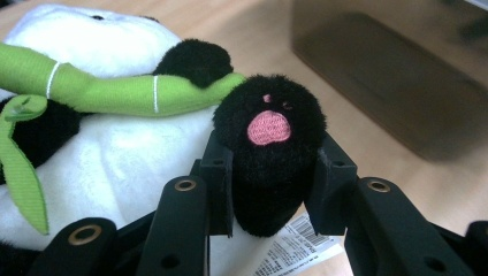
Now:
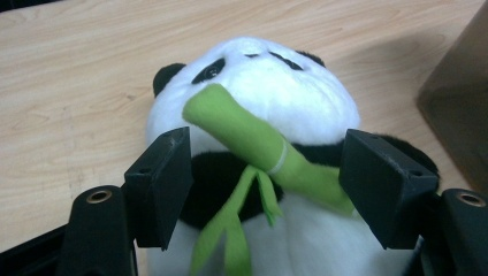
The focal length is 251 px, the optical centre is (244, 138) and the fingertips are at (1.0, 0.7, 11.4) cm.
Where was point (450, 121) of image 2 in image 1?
[323, 56]
